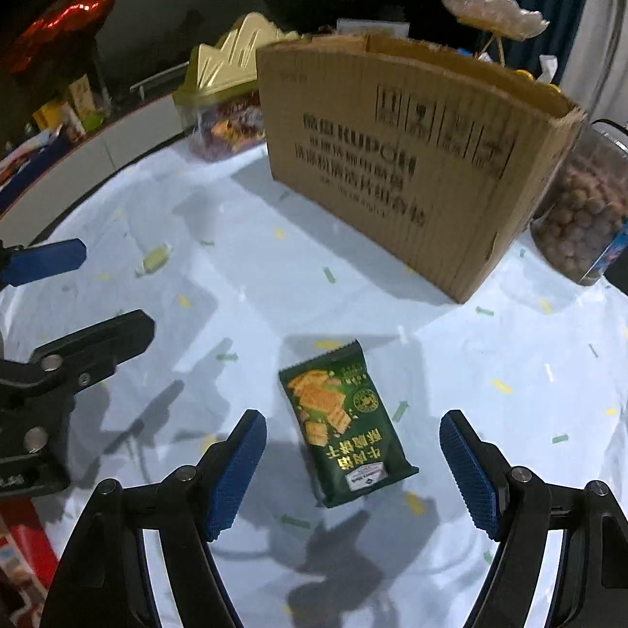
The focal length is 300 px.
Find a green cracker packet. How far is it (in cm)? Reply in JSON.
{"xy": [355, 448], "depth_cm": 14.9}
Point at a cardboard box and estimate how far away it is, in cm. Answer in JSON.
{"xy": [427, 147], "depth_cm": 13.4}
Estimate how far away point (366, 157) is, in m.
0.170
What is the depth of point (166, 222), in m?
0.245
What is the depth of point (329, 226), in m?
0.243
